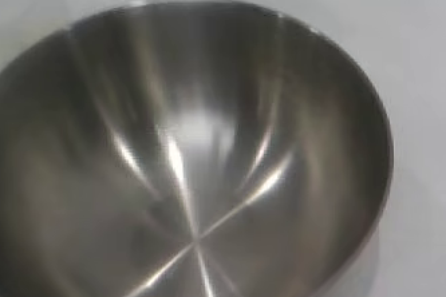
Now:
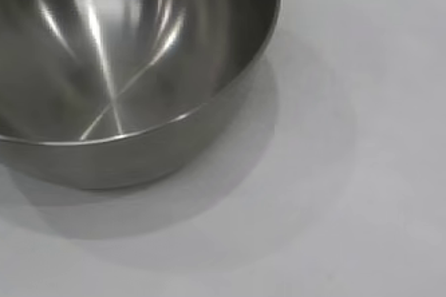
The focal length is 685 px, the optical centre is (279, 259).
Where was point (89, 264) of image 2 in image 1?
out of view
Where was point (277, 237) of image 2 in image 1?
out of view
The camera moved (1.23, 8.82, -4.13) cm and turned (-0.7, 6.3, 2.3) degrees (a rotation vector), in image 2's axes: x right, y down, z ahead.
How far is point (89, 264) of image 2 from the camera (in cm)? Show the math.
Match in image 1: out of view, so can't triangulate
Depth by eye ≈ 31.0 cm
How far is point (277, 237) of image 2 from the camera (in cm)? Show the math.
Match in image 1: out of view, so can't triangulate
Depth by eye ≈ 32.0 cm
